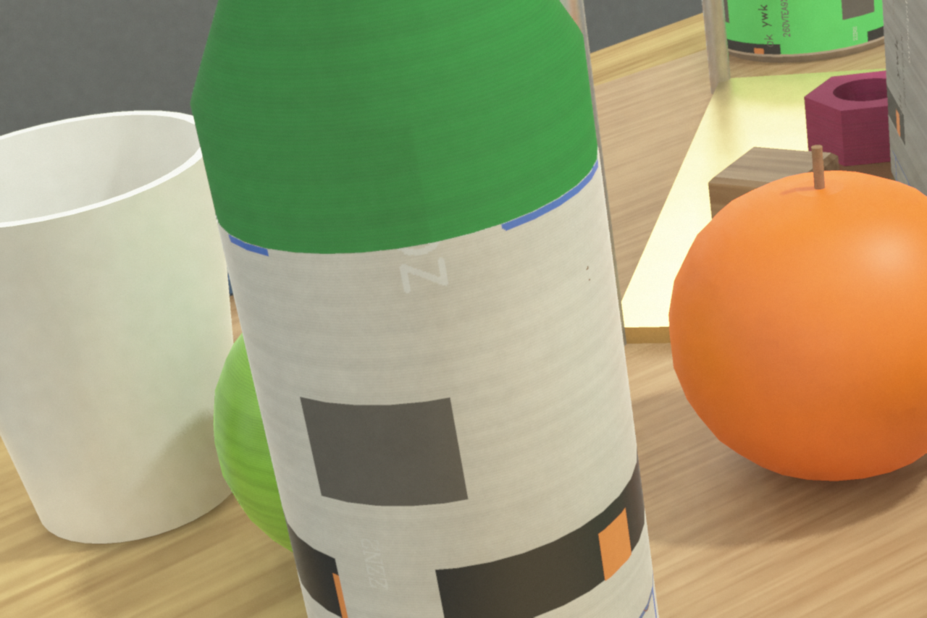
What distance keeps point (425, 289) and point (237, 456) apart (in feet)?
0.427

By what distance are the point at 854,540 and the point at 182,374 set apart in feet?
0.553

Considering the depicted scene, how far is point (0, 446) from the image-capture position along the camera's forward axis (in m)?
0.507

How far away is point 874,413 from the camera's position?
38.0 cm

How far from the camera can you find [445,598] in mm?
297

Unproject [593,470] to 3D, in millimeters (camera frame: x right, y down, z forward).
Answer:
(23, 28, 299)

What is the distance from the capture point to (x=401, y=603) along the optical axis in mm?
299

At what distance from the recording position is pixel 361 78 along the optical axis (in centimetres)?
26.2

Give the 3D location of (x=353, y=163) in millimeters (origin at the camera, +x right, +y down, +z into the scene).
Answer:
(-17, -23, 264)

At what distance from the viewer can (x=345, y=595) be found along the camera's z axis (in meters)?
0.305

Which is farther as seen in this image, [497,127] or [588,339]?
[588,339]

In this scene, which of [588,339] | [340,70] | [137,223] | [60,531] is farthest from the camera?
[60,531]

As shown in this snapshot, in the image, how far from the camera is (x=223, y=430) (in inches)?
15.49

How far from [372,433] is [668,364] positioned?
214 millimetres

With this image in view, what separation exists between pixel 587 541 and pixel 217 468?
17.0 centimetres

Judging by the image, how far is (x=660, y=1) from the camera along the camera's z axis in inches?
140.72

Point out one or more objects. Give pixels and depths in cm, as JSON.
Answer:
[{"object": "cup", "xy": [111, 323], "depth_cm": 41.0}]

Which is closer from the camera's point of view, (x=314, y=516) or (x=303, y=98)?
(x=303, y=98)
